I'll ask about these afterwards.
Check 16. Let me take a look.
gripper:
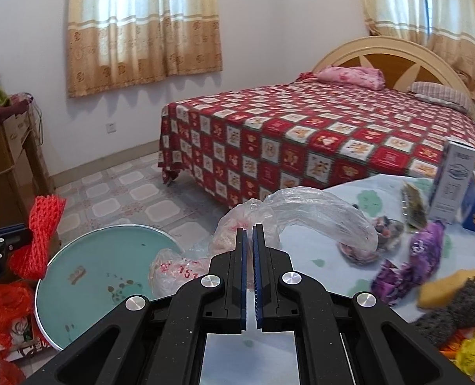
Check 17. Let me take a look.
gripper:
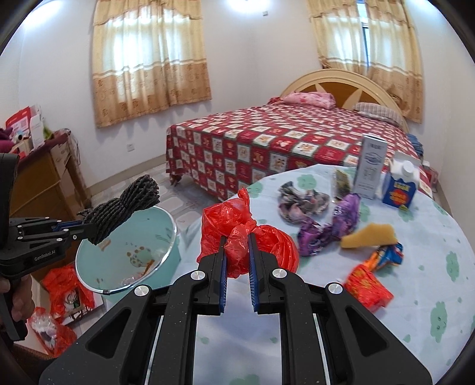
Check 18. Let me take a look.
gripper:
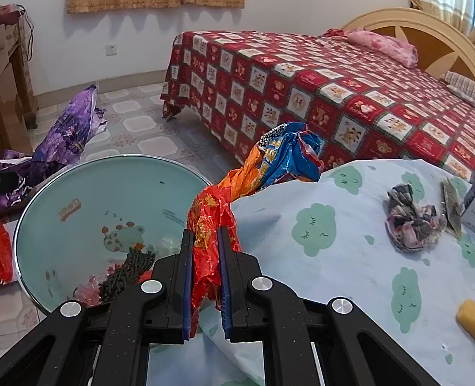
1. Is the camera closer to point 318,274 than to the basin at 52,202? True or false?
true
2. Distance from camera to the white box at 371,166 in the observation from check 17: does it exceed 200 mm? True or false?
true
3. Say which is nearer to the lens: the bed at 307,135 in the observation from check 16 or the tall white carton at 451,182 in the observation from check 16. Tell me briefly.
It looks like the tall white carton is nearer.
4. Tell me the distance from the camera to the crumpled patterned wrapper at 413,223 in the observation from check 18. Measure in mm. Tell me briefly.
Around 254 mm.
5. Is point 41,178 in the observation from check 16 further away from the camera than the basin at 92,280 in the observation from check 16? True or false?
true
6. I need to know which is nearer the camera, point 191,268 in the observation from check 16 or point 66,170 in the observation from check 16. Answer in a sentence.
It looks like point 191,268 in the observation from check 16 is nearer.
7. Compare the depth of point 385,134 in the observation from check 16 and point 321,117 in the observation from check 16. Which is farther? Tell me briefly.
That would be point 321,117 in the observation from check 16.
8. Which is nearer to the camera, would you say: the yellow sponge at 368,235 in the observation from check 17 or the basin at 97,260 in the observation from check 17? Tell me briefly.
Looks like the yellow sponge.
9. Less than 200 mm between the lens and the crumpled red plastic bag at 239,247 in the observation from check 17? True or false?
true
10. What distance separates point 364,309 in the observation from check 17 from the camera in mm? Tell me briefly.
Approximately 47 mm.
